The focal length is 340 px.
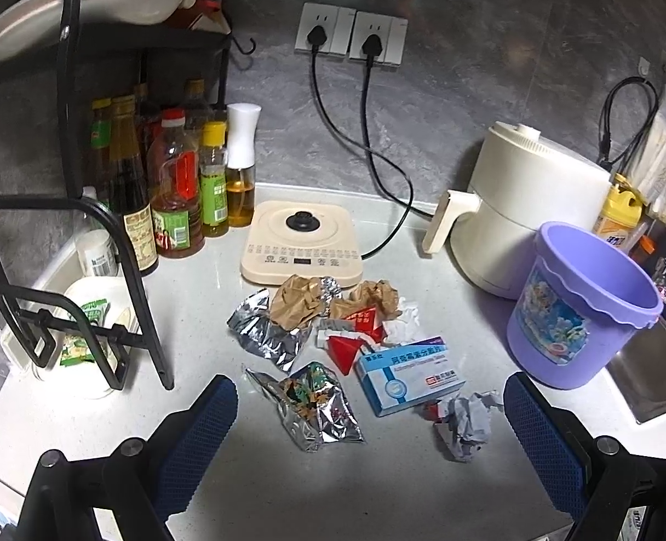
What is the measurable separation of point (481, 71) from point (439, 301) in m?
0.424

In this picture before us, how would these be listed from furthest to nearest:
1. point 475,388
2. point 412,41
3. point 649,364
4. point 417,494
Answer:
1. point 649,364
2. point 412,41
3. point 475,388
4. point 417,494

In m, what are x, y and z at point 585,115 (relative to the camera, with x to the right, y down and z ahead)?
(0.526, -0.344, 0.512)

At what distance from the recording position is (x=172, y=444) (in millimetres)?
71

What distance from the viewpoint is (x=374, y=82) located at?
51.2cm

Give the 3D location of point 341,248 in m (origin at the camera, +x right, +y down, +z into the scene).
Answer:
(0.013, -0.034, 0.513)

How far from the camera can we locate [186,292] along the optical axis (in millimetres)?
428

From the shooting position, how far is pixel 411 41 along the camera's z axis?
0.465m

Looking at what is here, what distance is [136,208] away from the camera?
0.385m

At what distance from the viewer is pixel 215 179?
493mm

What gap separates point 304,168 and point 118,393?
1.578 feet

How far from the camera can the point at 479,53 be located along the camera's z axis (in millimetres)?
469

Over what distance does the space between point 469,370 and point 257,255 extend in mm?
321

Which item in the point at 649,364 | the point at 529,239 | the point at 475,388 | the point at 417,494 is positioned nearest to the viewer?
the point at 417,494

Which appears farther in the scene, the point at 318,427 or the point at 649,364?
the point at 649,364

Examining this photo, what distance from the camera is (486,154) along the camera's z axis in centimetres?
47.8

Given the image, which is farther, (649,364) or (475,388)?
(649,364)

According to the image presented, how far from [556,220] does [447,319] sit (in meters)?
0.219

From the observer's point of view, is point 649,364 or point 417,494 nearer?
point 417,494

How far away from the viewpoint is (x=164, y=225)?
44.7cm

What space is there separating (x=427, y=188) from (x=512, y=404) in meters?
0.589

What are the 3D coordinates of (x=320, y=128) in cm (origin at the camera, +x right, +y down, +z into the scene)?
(-2.6, -25.1, 56.2)

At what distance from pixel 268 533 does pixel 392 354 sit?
0.726 ft
